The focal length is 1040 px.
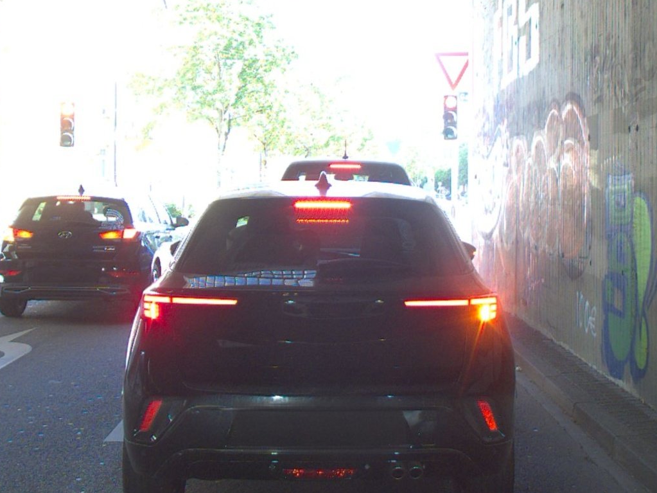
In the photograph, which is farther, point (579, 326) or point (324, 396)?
point (579, 326)

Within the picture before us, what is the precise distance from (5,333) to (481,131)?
719 centimetres

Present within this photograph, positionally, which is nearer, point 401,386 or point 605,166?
point 401,386

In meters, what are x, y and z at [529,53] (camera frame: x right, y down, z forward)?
(2.23, -2.03, 11.31)

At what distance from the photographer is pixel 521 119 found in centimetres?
1168

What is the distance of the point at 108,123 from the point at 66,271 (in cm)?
4973

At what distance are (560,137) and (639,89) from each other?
2.56 m

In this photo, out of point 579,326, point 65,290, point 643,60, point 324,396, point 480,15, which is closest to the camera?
point 324,396

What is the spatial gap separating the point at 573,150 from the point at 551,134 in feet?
3.41

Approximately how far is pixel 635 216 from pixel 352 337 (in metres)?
3.84

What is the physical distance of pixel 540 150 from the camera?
35.3 ft

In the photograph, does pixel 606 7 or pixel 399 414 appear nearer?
pixel 399 414

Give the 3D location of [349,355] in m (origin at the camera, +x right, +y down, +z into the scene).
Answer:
(0.09, 0.41, 4.20)

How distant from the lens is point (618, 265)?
25.8 ft

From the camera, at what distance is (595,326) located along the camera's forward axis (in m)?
8.60

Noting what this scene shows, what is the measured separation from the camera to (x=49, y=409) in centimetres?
723

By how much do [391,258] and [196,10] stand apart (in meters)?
51.5

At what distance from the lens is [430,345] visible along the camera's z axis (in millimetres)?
4390

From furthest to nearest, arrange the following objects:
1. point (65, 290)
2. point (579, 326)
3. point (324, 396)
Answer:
point (65, 290), point (579, 326), point (324, 396)

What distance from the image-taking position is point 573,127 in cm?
928

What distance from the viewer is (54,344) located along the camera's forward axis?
1012 cm

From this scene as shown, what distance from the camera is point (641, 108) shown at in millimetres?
7247

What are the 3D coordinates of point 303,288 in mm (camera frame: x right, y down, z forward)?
(-104, 167, 4351)
